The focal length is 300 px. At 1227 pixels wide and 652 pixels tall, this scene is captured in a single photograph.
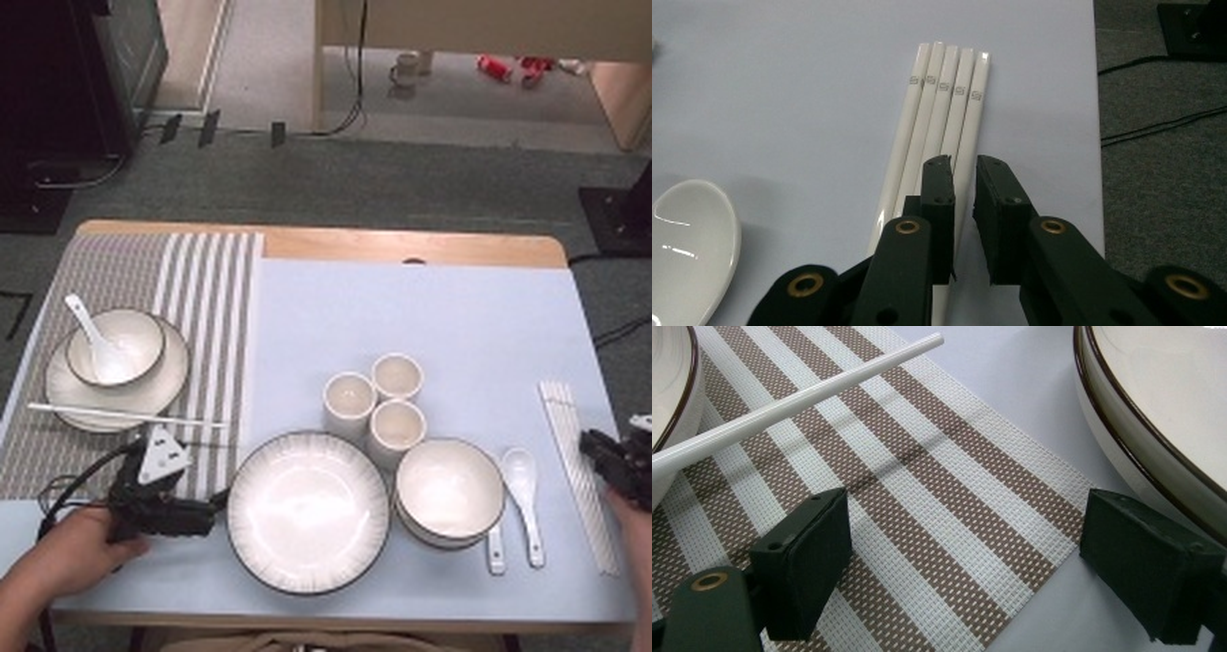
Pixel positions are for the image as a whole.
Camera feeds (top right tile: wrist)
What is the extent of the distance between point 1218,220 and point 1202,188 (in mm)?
87

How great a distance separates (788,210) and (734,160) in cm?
4.5

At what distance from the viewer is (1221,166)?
0.783m

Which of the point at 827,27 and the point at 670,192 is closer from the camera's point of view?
the point at 670,192

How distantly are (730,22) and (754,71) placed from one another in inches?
2.55

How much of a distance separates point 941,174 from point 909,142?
5.0cm

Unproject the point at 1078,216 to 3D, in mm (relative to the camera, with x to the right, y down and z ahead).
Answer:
(54, 21, 114)

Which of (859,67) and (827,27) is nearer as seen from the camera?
(859,67)

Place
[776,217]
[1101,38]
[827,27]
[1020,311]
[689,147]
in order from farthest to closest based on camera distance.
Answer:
[1101,38]
[827,27]
[689,147]
[776,217]
[1020,311]

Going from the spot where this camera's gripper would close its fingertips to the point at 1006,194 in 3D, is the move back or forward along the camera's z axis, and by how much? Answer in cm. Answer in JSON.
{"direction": "back", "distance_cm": 3.7}

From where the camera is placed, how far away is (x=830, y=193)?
0.130 m

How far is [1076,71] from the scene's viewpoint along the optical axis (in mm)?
152

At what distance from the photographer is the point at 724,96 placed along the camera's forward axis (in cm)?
16.9

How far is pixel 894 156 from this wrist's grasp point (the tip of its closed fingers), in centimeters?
3.4

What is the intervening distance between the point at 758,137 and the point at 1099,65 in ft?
3.650

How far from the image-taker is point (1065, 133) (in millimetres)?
134

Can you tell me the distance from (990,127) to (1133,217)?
2.546ft

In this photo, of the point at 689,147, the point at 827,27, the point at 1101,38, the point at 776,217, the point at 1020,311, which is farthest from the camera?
the point at 1101,38

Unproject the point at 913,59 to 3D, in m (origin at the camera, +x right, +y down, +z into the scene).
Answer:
(-0.015, -0.059, 0.168)

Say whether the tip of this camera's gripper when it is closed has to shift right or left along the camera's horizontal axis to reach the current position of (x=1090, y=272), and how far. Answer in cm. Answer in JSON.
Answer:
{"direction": "right", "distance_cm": 1.9}

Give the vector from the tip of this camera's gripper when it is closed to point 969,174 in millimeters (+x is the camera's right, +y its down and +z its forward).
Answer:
(4, -2, 13)

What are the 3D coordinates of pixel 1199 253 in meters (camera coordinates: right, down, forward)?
(0.609, 0.211, 0.685)

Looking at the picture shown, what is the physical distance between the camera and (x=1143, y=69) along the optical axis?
0.970m

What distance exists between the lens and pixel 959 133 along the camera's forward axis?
132 mm

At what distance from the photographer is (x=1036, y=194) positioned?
0.120 metres

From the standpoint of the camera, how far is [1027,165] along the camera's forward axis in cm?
12.8

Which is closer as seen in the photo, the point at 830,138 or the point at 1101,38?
the point at 830,138
